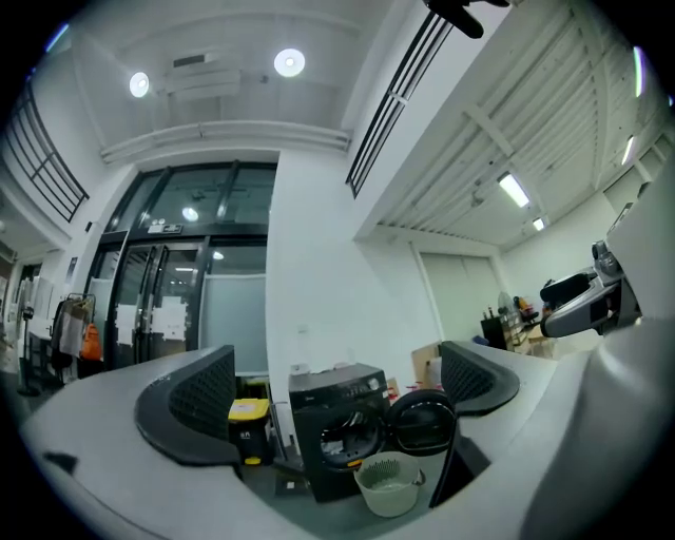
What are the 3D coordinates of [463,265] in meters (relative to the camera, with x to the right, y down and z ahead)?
(2.977, -0.110, 3.399)

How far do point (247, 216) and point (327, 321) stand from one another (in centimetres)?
208.0

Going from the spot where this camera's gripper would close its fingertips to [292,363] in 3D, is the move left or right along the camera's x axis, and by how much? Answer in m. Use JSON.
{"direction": "left", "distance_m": 0.520}

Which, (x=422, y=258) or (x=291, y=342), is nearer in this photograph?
(x=291, y=342)

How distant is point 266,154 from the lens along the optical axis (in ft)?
8.920

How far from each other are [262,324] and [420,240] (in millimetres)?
2946

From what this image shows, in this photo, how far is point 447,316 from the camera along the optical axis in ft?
8.367

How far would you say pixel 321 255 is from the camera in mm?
2068

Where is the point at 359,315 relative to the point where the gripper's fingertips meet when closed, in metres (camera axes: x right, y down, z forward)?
(0.192, 0.512, 1.793)

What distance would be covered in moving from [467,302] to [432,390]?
309.6 centimetres

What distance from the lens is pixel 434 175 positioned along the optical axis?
1.666 m

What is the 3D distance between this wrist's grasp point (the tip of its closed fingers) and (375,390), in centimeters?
102.9

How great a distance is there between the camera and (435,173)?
163.5 centimetres

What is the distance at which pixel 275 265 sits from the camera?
181.9cm

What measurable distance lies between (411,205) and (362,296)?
1532 millimetres

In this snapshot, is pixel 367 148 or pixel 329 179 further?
pixel 329 179

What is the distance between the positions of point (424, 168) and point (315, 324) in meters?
2.195

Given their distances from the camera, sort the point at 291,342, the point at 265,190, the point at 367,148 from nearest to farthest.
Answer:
the point at 291,342 → the point at 367,148 → the point at 265,190

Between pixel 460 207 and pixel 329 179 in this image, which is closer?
pixel 460 207

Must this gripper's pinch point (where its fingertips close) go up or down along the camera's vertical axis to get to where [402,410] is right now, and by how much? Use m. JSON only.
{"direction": "down", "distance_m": 0.766}

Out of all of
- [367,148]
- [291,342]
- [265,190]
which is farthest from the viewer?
[265,190]

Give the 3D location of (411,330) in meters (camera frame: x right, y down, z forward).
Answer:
(0.966, 0.854, 2.056)

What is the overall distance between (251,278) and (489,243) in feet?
19.886

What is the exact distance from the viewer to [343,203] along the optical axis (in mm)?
2609

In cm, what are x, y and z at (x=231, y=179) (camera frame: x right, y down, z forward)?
(-213.8, -173.3, 247.2)

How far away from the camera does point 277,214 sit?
211.0cm

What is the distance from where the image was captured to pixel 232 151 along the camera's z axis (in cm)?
242.2
